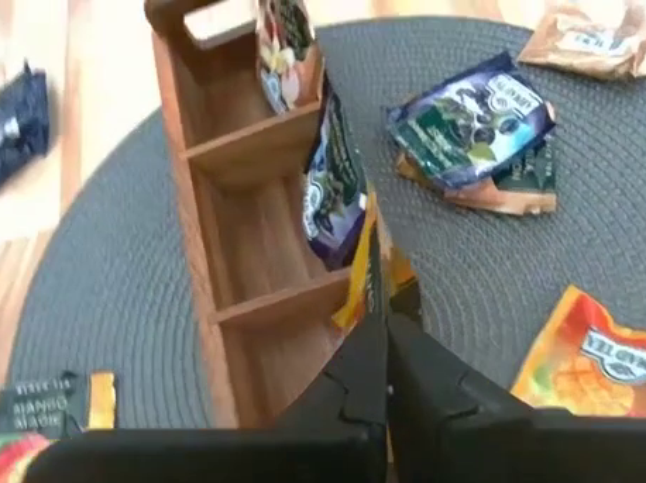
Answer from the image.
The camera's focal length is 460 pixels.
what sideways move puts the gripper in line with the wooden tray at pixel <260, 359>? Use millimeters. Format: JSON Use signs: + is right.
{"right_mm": -45}
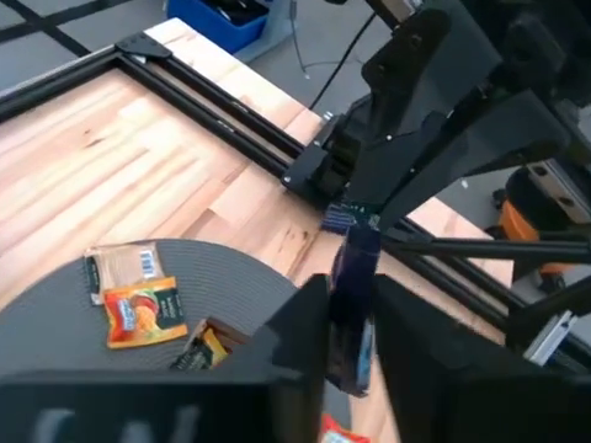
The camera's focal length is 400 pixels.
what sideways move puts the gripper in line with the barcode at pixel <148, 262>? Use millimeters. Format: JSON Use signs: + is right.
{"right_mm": -195}
